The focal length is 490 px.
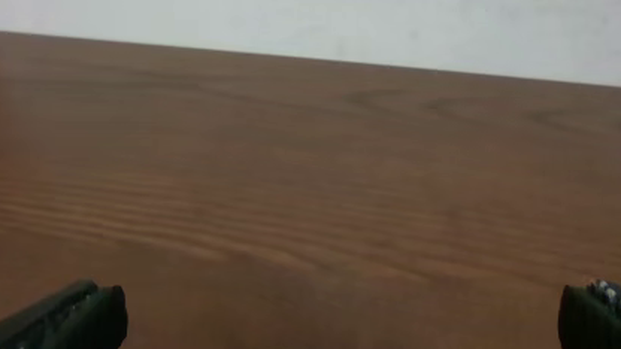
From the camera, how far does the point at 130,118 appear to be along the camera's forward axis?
489 mm

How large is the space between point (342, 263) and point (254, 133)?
0.602 feet

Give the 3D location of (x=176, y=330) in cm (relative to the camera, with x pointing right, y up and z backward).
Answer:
(-7.6, -8.9, -29.3)

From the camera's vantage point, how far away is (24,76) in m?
0.56

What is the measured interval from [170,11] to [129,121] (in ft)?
0.66

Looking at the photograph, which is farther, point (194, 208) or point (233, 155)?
point (233, 155)

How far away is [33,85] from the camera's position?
0.54 metres

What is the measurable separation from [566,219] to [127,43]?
1.836ft

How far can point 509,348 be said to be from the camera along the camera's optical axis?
282 mm

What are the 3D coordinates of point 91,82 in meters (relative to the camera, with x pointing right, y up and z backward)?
(-0.242, 0.103, -0.549)

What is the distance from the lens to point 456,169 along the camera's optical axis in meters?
0.42

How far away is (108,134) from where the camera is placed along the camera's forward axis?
1.518ft

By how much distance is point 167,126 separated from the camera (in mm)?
477

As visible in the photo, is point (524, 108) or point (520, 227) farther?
point (524, 108)

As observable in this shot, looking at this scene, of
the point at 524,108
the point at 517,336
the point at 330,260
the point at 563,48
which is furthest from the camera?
the point at 563,48

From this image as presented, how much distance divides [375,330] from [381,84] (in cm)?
33.7

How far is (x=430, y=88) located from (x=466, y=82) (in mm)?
51

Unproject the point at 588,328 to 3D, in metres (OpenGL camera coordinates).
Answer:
(0.053, -0.029, -0.091)

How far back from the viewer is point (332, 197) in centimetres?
39.2

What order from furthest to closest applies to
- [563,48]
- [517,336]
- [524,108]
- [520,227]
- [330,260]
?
1. [563,48]
2. [524,108]
3. [520,227]
4. [330,260]
5. [517,336]

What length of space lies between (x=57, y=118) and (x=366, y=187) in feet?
1.02

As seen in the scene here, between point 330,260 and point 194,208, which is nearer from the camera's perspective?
point 330,260

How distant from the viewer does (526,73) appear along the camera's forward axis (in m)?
0.58
